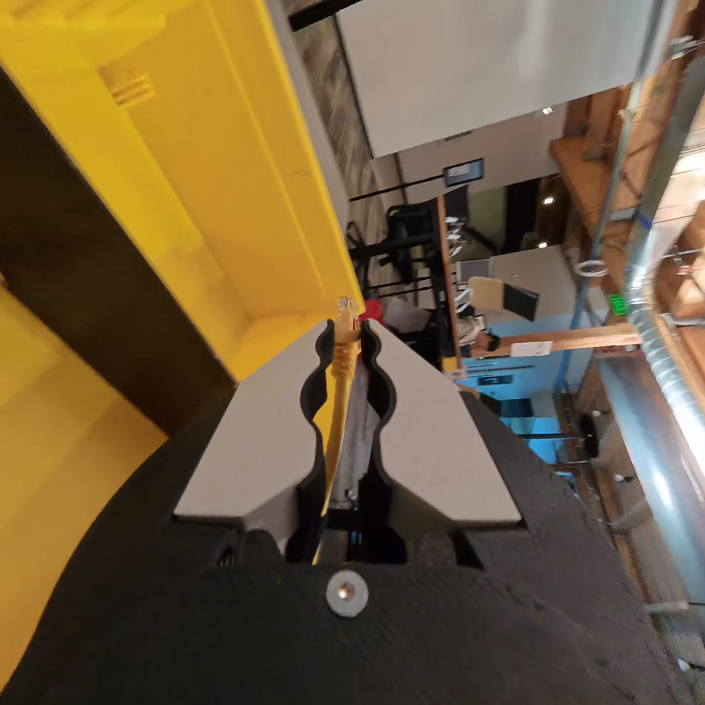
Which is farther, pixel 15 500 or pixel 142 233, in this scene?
pixel 142 233

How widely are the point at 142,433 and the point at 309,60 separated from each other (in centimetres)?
342.9

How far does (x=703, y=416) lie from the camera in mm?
2967

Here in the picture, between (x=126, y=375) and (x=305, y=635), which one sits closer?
(x=305, y=635)

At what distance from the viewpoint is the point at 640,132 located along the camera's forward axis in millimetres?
4114

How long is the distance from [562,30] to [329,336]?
5.010 metres

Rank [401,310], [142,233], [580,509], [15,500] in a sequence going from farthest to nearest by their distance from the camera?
1. [401,310]
2. [142,233]
3. [15,500]
4. [580,509]

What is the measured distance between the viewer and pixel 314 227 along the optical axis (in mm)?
247

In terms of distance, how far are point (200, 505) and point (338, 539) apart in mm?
2308

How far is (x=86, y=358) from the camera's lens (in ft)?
0.532

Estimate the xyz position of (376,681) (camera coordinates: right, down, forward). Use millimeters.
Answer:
(3, 40, 41)

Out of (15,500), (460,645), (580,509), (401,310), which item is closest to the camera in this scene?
(460,645)

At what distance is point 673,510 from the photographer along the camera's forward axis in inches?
124.41

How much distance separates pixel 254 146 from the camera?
0.704 ft

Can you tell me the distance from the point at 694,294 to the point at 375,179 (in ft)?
12.440

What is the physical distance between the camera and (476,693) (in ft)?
0.133

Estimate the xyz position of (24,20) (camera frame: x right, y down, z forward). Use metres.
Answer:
(-0.113, -0.114, 0.117)

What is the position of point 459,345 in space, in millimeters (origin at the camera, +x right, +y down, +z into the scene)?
(896, -57, 2910)

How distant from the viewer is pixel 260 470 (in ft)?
0.233

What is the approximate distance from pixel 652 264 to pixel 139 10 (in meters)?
4.674

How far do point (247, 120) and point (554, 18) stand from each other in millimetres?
4842

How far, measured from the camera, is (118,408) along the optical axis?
0.588 ft

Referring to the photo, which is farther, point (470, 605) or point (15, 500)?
point (15, 500)
